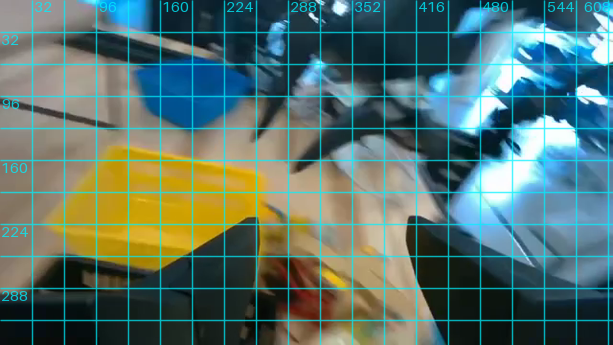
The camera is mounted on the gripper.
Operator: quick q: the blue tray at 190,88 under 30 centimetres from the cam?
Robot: no
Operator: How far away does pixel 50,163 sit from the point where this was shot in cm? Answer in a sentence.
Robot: I'd estimate 33.1 centimetres.
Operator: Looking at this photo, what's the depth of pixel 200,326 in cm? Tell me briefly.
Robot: 6.1 centimetres.
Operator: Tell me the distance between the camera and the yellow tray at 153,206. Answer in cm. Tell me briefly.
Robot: Maybe 32.6 centimetres.
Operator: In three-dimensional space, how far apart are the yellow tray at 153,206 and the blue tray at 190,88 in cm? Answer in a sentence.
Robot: The distance is about 29.5 centimetres.
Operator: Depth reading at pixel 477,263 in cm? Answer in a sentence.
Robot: I'd say 7.0 centimetres.
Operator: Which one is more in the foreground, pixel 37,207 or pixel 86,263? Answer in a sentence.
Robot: The nearer one is pixel 86,263.
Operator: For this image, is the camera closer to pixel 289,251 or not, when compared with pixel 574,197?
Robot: yes
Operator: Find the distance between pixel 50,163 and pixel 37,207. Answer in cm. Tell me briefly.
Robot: Somewhere around 6.9 centimetres.
